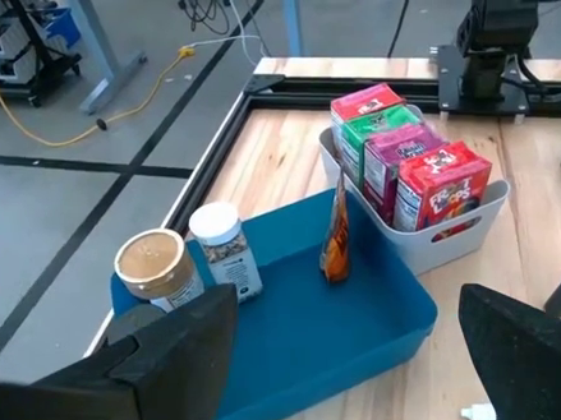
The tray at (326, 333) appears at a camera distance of 0.406 m.
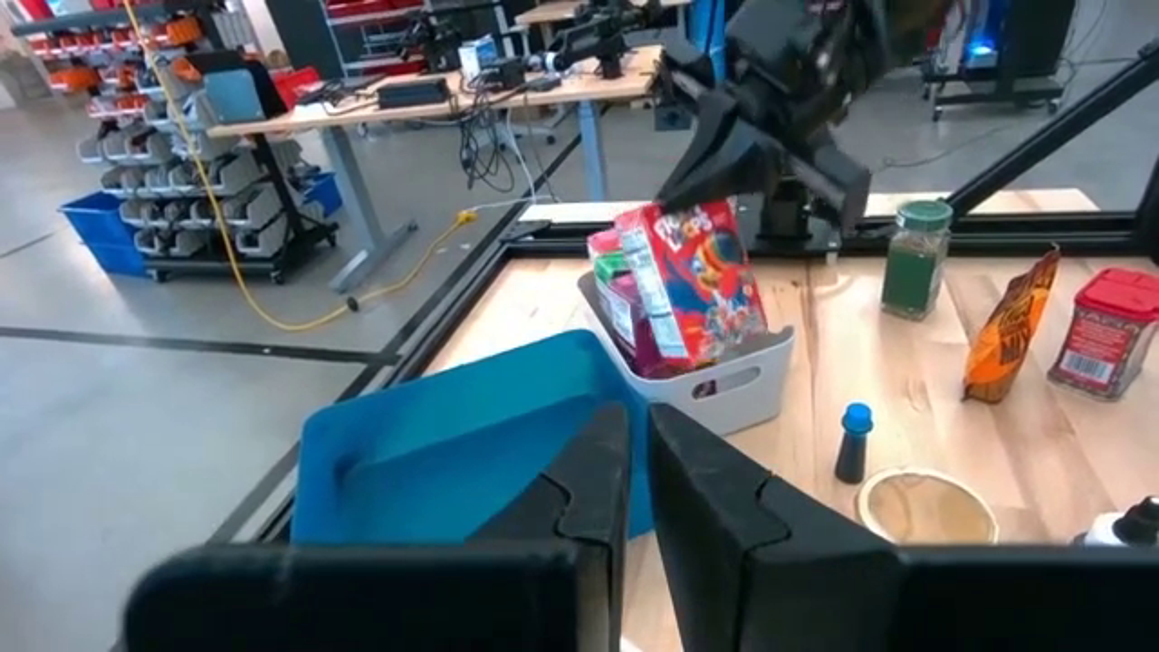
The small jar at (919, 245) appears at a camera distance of 0.534 m.
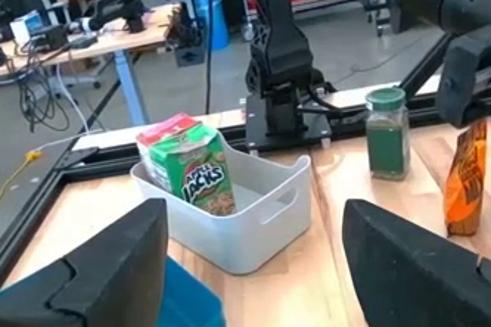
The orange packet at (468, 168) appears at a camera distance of 0.452 m.
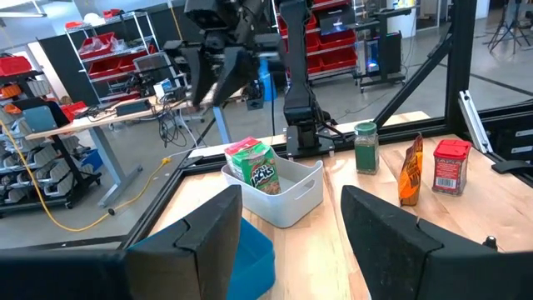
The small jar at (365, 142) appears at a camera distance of 0.560 m.
